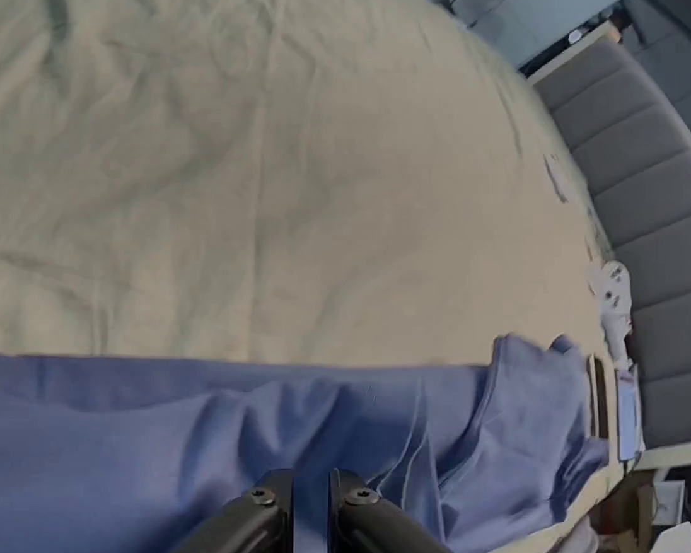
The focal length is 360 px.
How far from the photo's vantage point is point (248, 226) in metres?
0.19

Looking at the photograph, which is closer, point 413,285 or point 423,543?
point 423,543

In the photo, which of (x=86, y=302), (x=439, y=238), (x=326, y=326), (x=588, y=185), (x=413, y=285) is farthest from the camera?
(x=588, y=185)

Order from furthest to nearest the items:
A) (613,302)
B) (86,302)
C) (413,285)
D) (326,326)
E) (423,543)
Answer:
(613,302)
(413,285)
(326,326)
(86,302)
(423,543)

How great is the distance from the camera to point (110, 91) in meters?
0.17

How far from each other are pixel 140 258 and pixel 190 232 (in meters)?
0.03

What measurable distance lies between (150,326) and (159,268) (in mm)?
29

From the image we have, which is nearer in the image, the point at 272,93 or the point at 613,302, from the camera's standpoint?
the point at 272,93

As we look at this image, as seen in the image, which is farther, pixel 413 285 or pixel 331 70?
pixel 331 70

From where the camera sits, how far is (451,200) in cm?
33.2

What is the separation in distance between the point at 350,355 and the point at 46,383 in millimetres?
154

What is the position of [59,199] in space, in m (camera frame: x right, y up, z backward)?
(-0.134, 0.041, -0.133)

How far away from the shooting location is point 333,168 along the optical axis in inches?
9.79

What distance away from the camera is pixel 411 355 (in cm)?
22.8

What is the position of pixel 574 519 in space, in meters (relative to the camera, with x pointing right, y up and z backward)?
(0.286, -0.278, -0.307)

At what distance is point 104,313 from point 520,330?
34.2cm

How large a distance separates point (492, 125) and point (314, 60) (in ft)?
1.11

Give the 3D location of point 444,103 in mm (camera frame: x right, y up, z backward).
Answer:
(131, 228, -430)

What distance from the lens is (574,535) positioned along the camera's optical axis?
0.30 metres

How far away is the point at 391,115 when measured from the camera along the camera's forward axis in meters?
0.33

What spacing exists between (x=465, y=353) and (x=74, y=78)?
330 millimetres

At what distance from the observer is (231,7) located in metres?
0.26

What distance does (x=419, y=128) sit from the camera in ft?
1.16
